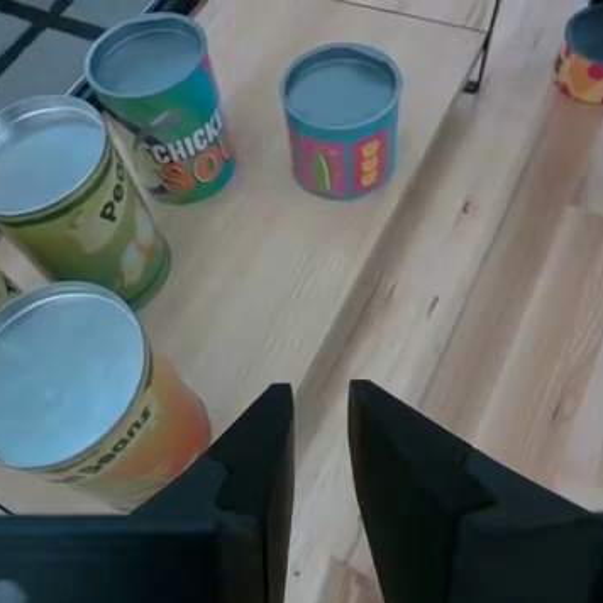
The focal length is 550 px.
Q1. Give me the side offset to the bluish can located at <342, 78>, measured from the fingertips. Give it in centimeters. Leave out the unit. Count left as positive.
A1. -3.0

Q2. Please tell me how far I should go up or down in the gripper's frame to center on the bluish can located at <342, 78>. Give it in centimeters. Leave out the unit. Count up as positive.
A2. 7.2

Q3. How much further along its pointing direction must the tool tip go to reach the level of the bluish can located at <342, 78> (centimeters)? Leave out the unit.
A3. 22.8

